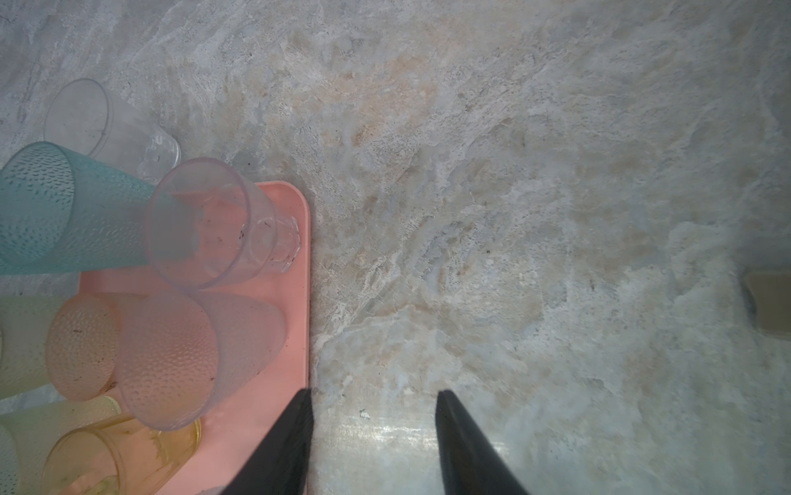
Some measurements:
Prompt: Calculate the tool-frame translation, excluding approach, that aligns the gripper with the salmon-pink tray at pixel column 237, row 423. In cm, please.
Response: The gripper should go 12.5cm left and 16.8cm down.

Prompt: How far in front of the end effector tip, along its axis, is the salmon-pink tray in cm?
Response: Something like 10.2cm.

